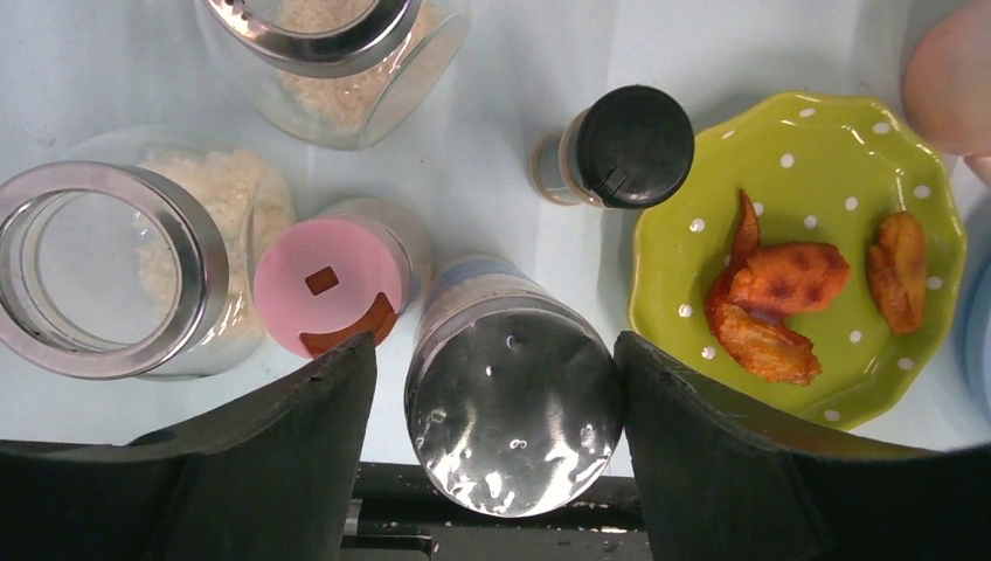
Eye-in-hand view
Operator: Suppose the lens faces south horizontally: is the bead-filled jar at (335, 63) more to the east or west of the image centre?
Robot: east
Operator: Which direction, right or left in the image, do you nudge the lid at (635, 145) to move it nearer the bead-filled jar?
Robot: left
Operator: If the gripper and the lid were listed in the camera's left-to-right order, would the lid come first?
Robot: no
